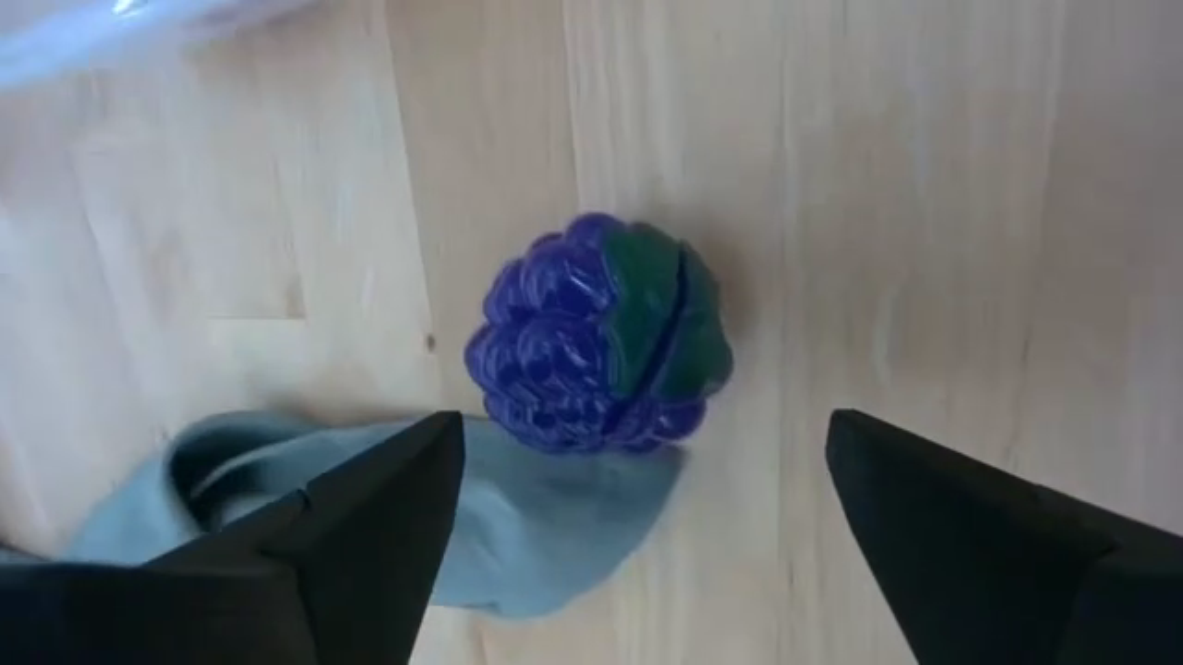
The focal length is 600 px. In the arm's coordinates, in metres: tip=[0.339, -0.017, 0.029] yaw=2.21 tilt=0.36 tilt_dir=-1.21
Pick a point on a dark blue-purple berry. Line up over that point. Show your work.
Dark blue-purple berry: at (596, 333)
Spot straight below the gripper: (651, 442)
Offset right in the picture ≈ -0.009 m
Offset up in the picture ≈ 0.020 m
Picture right, in the arm's axes = (cos(yaw), sin(yaw)) = (cos(2.21), sin(2.21)) = (-0.597, 0.803)
Picture up, in the arm's axes = (-sin(yaw), cos(yaw)) = (-0.803, -0.597)
Move = offset right × picture right + offset up × picture up = -0.009 × (-0.597, 0.803) + 0.020 × (-0.803, -0.597) = (-0.011, -0.019) m
Goal = tip + move = (0.339, -0.017) + (-0.011, -0.019) = (0.328, -0.036) m
Length of the move = √((-0.011)² + (-0.019)²) = 0.022 m
Lined up before the move (within 0.02 m)? 0.022 ≥ 0.02, so no
